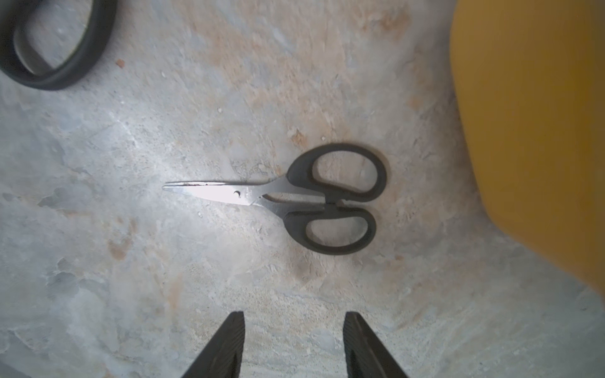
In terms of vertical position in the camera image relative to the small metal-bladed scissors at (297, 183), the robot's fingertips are further down.
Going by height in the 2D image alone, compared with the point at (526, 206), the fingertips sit lower.
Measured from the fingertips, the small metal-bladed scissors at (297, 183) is 0.06 m away.
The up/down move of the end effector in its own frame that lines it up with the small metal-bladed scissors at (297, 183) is 0.04 m up.
